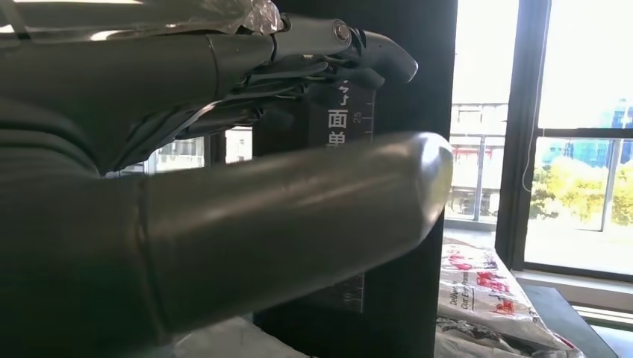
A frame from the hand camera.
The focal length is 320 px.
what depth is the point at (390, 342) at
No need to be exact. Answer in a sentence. The camera is separated from the point at (390, 342) by 10 inches.
